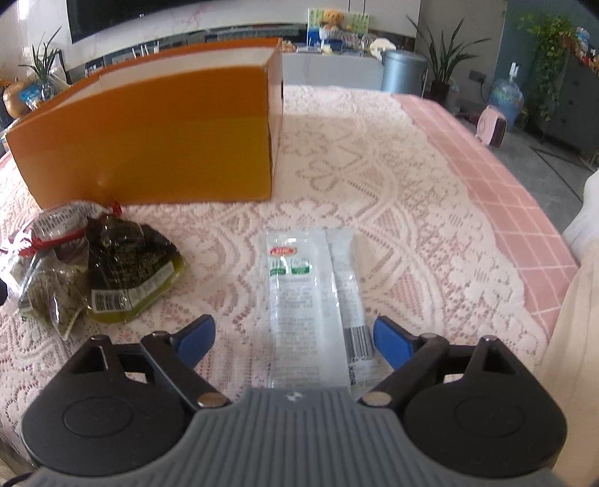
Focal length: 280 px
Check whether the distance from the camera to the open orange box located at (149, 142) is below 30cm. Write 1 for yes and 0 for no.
1

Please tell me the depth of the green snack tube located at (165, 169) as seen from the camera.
Green snack tube not found

